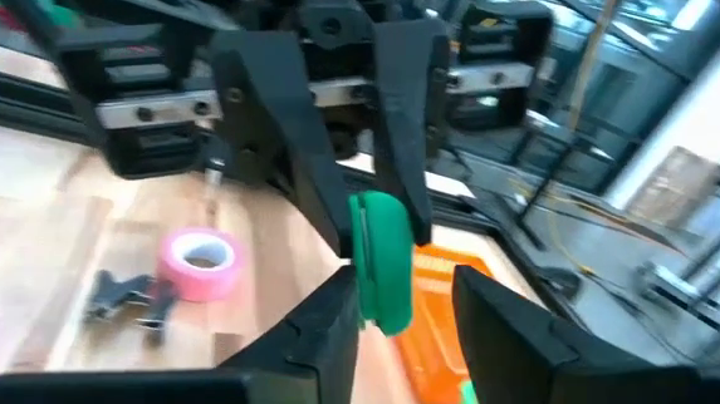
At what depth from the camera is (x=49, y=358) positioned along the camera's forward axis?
233mm

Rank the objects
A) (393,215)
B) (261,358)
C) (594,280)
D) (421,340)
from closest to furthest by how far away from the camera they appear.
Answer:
(261,358) → (393,215) → (421,340) → (594,280)

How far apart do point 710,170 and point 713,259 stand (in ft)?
4.044

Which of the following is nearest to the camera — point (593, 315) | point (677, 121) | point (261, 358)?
point (261, 358)

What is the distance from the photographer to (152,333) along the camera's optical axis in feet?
0.887

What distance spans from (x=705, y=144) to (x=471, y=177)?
2471 mm

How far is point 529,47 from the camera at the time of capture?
0.559 ft

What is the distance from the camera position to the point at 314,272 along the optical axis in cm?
38.9

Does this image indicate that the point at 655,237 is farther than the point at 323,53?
Yes

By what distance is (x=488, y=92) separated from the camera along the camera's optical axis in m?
0.193

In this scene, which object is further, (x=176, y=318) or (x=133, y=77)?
(x=176, y=318)

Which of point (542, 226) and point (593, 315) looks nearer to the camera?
point (593, 315)

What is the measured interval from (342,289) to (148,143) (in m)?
0.127

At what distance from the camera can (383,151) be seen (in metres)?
0.124

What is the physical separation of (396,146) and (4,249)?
11.92 inches

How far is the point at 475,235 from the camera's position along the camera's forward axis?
61.3 cm

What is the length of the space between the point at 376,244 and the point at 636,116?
16.579ft

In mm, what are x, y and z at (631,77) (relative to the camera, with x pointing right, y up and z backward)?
(2687, 1238, -3921)

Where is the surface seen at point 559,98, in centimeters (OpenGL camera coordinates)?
(190.1, 98.5, -380.3)

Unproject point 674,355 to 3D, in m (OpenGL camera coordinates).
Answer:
(1.989, -0.975, -2.456)

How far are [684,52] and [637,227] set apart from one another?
1.813 metres

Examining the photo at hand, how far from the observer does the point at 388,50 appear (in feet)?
0.459

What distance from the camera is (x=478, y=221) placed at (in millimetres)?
622
